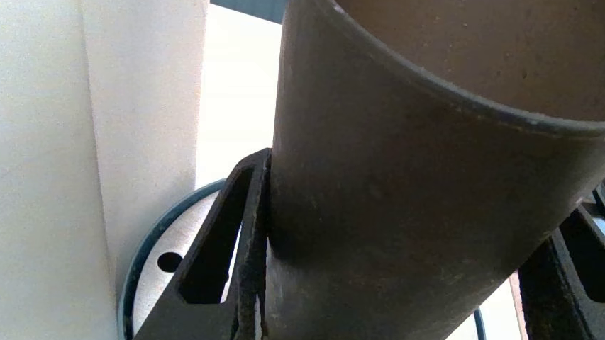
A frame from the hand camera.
Identify whichever of the cup at pixel [420, 206] and the surface at [357, 299] lies farther from the camera. Reply in plain English.
The surface at [357, 299], it's more distant.
I need to know which of the surface at [592, 74] and the surface at [302, 68] is farther from the camera. Reply in plain English.
That would be the surface at [592, 74].
Tell me the distance between the cup at pixel [420, 206] and the surface at [383, 224]. I need it in metres. Reply in plain English.
It's about 0.010 m.
Calculate the distance from the surface at [81, 152] to the surface at [394, 84]. I need it in metres. Reply in plain English.
That's roughly 0.067 m.
distance from camera to the surface at [394, 84], in metres? Reply in plain English.
It's roughly 0.068 m from the lens.
Camera distance of the surface at [420, 288], in metres? Reply in plain English.
Maybe 0.103 m.
How far does the surface at [383, 224] lie from the point of view of this shot, in metres? Reply in plain English.
Maybe 0.090 m.
